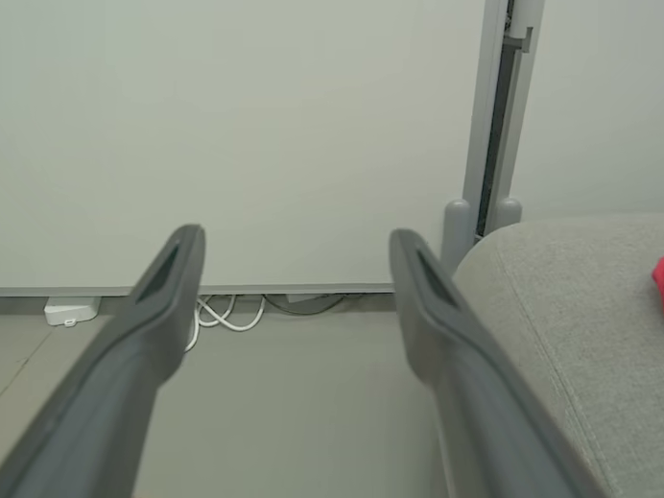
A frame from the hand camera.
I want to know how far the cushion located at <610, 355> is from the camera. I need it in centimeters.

32.1 cm

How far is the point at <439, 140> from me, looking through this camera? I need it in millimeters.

724 mm

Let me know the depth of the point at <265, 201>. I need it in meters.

0.771 m

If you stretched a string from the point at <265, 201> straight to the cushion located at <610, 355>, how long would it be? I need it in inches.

22.0 in

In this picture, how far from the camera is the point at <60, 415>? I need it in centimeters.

6.5 cm

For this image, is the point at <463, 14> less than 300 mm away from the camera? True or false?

false

